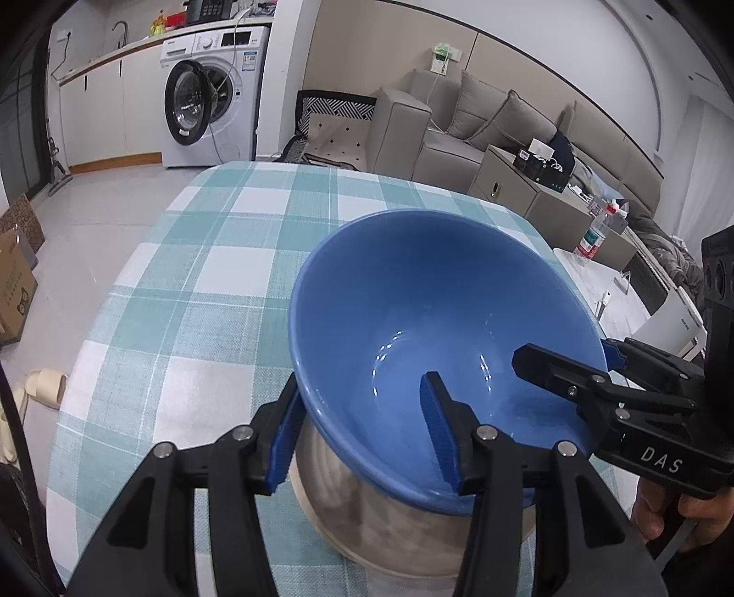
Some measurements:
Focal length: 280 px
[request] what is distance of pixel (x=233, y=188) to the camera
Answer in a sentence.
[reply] I'd estimate 378 mm.
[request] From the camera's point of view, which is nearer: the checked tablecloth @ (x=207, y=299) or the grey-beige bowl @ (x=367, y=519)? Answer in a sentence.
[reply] The grey-beige bowl is closer.
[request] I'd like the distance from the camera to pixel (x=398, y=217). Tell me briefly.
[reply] About 166 mm from the camera.
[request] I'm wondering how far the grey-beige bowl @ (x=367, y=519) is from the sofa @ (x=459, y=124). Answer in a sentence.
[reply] It's about 1869 mm.
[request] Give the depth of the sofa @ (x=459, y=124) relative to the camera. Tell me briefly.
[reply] Around 1405 mm.
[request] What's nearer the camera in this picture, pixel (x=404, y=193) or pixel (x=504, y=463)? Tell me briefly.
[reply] pixel (x=504, y=463)
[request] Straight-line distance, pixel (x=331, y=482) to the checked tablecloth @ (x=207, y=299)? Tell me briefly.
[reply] Around 195 mm.
